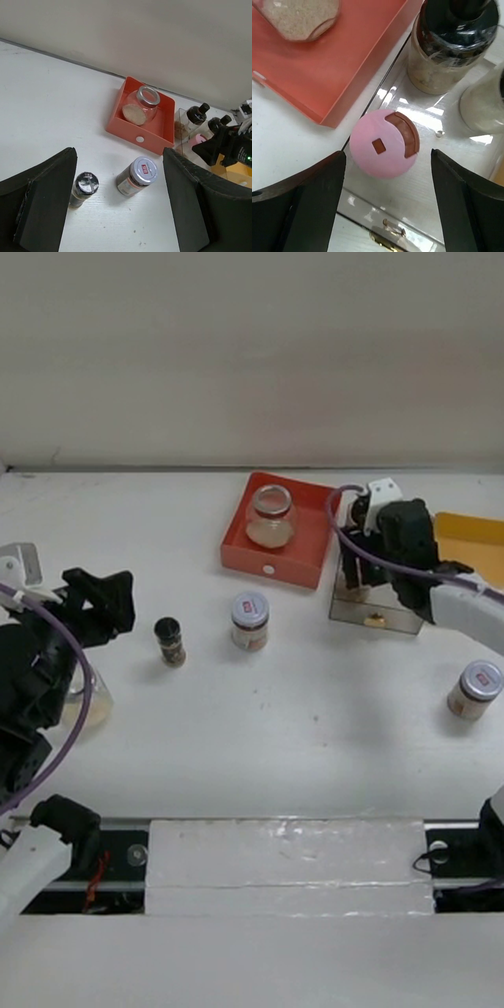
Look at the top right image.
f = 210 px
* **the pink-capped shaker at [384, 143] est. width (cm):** 4.6
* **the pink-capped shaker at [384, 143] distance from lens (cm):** 13.5
